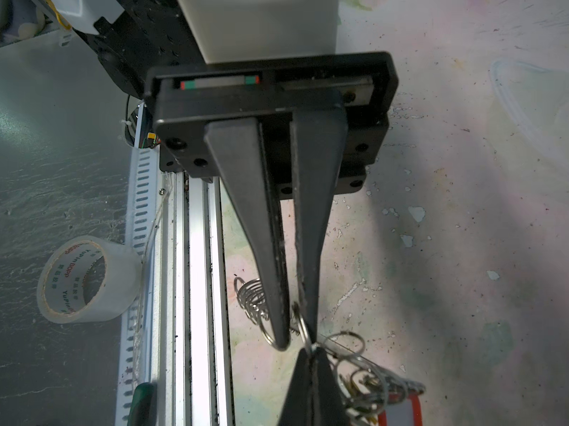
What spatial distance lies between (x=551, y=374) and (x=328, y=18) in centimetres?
34.2

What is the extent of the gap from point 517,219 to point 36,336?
1.994 ft

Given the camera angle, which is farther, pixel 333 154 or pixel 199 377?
pixel 199 377

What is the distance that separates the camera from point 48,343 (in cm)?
33.0

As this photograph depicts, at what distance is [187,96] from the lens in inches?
3.44

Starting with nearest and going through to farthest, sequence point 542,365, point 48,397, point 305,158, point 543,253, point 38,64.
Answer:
1. point 305,158
2. point 542,365
3. point 543,253
4. point 48,397
5. point 38,64

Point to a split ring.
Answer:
(304, 334)

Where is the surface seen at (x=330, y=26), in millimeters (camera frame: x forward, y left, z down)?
(81, -16, -58)

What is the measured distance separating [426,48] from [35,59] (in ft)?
2.378

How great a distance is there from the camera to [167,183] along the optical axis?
37.3 centimetres

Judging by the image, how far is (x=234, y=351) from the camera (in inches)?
10.88

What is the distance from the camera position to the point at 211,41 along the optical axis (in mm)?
84

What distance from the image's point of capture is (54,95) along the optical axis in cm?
49.3

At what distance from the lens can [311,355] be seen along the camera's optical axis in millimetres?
84

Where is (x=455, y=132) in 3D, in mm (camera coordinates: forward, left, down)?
(302, -228, -101)

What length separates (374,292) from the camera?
261 millimetres

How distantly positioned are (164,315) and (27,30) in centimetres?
65.0

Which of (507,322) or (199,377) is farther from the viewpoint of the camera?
(199,377)
